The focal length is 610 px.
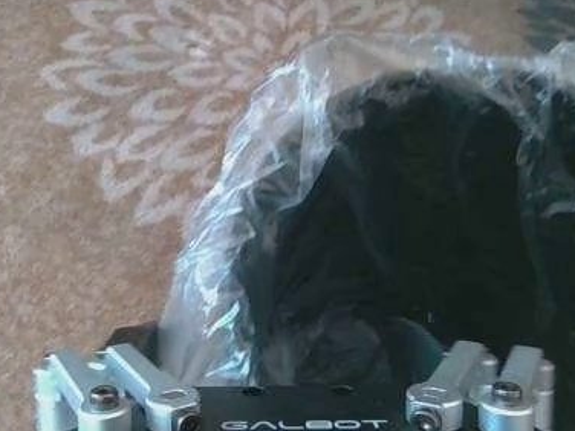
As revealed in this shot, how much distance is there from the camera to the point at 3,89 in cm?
55.0

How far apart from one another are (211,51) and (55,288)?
0.300m

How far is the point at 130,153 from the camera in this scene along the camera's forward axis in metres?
0.537

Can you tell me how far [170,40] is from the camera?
62.3 cm

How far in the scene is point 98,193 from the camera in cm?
50.9

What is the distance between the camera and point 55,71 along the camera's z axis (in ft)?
1.883

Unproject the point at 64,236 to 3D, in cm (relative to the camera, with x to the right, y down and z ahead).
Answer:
(-18.2, 1.7, 48.3)

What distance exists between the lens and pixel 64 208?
0.496m

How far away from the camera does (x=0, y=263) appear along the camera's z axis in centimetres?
46.0

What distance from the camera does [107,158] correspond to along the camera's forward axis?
53.0 cm

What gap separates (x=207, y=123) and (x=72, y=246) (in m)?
0.176

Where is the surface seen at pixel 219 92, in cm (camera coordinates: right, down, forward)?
(-6.8, -12.3, 59.4)

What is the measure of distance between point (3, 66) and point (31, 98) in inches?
2.02

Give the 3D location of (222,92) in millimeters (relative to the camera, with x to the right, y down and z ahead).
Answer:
(-65, -123, 595)

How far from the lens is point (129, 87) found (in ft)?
1.897

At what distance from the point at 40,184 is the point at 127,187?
0.074 meters
